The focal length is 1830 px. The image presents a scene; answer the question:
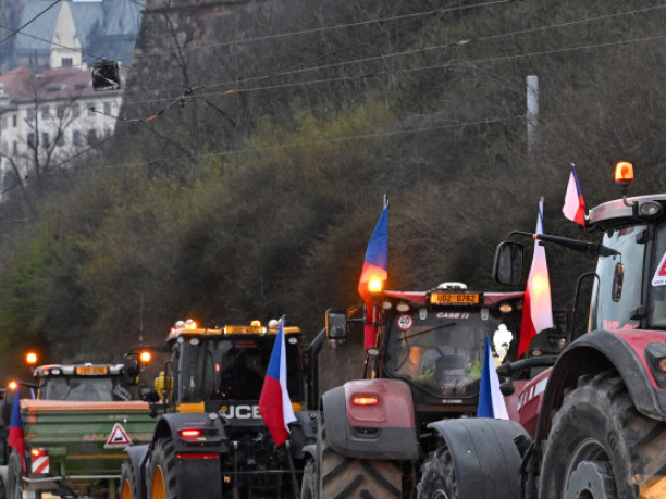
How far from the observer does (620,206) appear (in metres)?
9.98

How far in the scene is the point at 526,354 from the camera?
15601 millimetres

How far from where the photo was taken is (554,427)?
9444mm

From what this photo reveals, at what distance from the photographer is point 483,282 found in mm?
32680

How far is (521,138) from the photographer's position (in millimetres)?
37630

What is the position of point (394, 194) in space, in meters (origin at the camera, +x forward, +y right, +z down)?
(41.48, 1.39, -1.26)

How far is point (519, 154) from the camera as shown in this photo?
116 feet

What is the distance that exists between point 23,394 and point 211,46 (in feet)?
133

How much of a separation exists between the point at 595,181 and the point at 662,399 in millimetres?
22476

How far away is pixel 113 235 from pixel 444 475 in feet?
150

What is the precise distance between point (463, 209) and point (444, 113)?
9242 mm

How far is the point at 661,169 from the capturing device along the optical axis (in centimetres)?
2968

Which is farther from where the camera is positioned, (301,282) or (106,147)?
(106,147)

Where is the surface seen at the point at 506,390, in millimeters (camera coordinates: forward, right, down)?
(12101, 1146, 934)

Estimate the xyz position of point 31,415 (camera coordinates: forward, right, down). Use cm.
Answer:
(2435, -400, 220)

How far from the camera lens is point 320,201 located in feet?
148

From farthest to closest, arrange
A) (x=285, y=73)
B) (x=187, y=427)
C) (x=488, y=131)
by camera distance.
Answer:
1. (x=285, y=73)
2. (x=488, y=131)
3. (x=187, y=427)

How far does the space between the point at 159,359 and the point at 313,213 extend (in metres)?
7.72

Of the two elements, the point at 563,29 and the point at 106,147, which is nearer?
the point at 563,29

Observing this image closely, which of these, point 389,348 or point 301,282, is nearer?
point 389,348

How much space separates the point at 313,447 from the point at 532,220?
1616 cm

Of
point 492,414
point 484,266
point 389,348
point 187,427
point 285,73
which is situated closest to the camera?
point 492,414

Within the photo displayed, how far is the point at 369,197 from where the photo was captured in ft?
140
